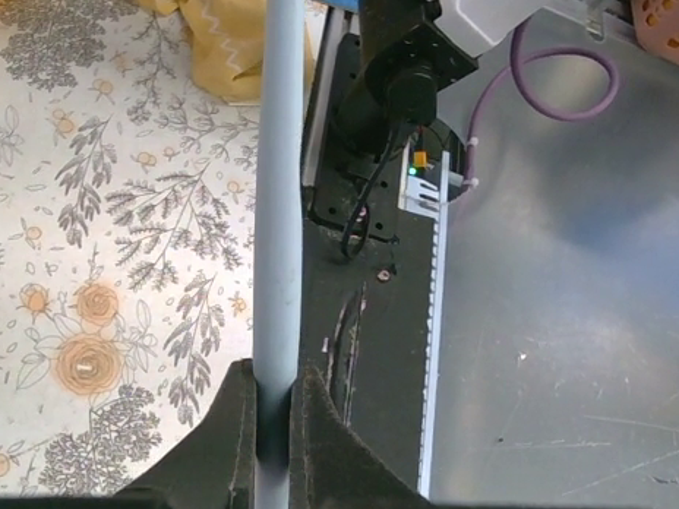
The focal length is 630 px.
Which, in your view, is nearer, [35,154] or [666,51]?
[35,154]

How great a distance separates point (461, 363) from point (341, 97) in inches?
9.69

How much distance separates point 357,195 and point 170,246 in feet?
0.51

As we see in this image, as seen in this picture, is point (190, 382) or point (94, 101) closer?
point (190, 382)

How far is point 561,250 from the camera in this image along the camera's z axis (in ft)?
1.92

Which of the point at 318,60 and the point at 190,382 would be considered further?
the point at 318,60

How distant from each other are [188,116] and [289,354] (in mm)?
405

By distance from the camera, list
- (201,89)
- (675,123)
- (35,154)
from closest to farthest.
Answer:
(35,154), (201,89), (675,123)

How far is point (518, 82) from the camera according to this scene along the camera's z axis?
1.879 ft

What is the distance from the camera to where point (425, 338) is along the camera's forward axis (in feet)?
1.60

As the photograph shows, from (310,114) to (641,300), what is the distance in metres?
0.35

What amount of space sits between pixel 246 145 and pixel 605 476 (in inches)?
15.15

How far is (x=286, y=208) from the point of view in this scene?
11.5 cm

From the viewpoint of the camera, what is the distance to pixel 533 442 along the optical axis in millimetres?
488

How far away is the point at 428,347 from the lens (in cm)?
48.4

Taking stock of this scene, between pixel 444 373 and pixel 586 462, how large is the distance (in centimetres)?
13.6

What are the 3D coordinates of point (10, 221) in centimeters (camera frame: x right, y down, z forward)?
(-21.9, -2.2, 40.3)

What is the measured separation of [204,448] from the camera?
0.09 meters

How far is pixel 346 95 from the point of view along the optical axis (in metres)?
0.52

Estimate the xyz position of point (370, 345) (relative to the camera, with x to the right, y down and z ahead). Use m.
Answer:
(0.022, 0.068, 0.466)

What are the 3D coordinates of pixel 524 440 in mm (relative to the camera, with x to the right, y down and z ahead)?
(140, 143, 485)

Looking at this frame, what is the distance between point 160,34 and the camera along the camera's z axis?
1.686ft

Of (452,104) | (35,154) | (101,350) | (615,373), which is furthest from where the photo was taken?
(452,104)
